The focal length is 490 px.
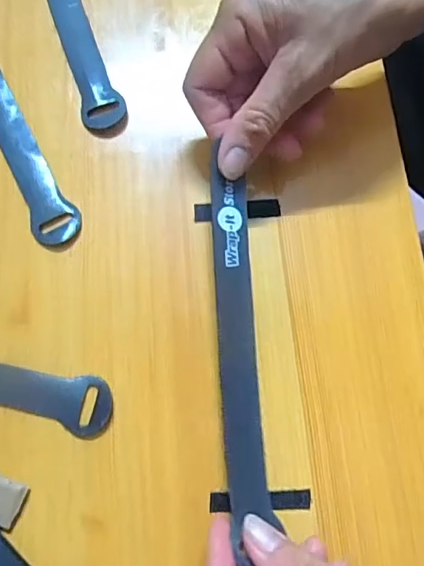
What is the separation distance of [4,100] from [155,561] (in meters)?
0.259

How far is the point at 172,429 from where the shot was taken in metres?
0.247

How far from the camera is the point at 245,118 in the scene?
0.234m

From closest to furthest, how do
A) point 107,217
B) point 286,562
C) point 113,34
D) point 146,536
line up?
point 286,562
point 146,536
point 107,217
point 113,34

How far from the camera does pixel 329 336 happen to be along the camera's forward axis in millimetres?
269

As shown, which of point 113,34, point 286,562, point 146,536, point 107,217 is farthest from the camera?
point 113,34

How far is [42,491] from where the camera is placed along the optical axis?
0.236 m

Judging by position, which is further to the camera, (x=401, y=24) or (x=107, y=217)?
(x=107, y=217)

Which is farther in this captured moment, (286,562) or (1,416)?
(1,416)

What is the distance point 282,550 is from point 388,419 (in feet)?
0.292

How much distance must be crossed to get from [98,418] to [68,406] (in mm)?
16

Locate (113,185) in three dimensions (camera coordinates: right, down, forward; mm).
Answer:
(-56, -56, 276)

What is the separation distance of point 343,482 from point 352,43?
20.3cm

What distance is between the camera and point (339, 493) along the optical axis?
0.244 meters

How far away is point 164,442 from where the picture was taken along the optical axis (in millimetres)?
245

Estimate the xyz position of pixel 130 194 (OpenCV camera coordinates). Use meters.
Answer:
(-0.046, -0.050, 0.274)

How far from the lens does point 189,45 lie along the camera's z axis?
0.406 meters

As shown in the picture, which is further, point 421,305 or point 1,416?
point 421,305

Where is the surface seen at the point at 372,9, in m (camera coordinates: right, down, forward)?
(0.068, -0.117, 0.209)

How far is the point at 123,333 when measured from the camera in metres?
0.252

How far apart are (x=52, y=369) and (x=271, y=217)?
0.141 metres

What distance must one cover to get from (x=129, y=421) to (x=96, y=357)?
0.116ft

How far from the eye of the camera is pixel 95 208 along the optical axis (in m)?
0.271
